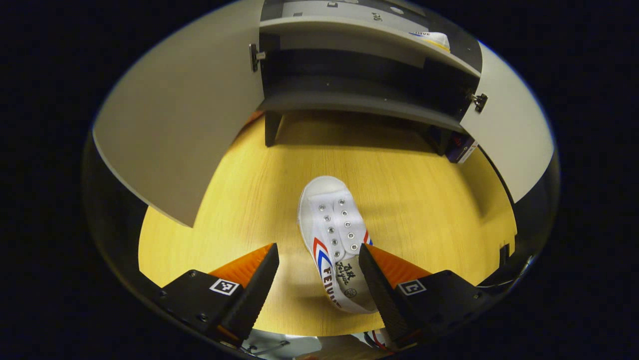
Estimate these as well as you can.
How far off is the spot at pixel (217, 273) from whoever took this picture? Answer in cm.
7.8 centimeters.
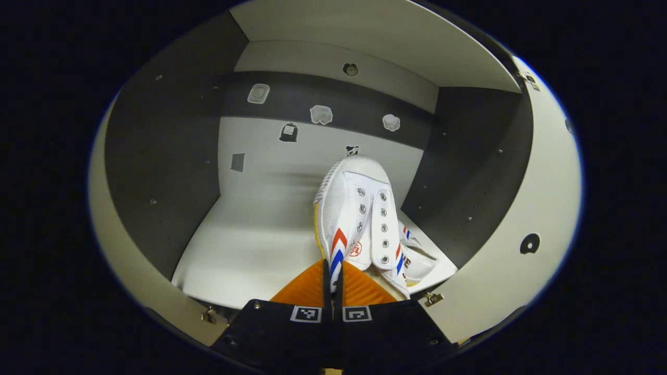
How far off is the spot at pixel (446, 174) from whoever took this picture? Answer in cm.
32.8 centimeters.
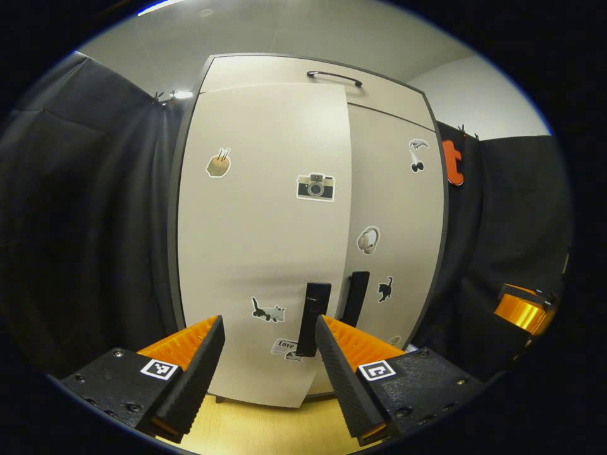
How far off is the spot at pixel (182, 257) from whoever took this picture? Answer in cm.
21.0 centimeters.
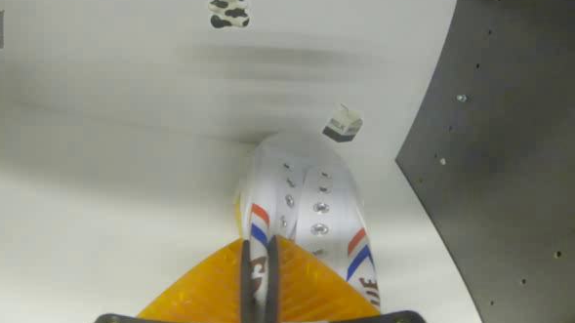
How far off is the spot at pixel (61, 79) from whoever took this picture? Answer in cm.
23.9 centimeters.
